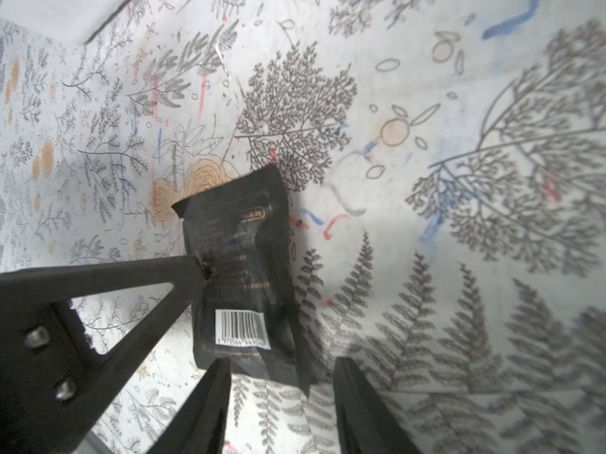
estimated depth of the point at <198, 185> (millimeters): 139
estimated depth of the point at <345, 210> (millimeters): 99
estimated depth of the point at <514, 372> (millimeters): 77
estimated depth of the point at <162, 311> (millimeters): 113
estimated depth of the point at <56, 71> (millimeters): 244
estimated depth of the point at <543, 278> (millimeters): 74
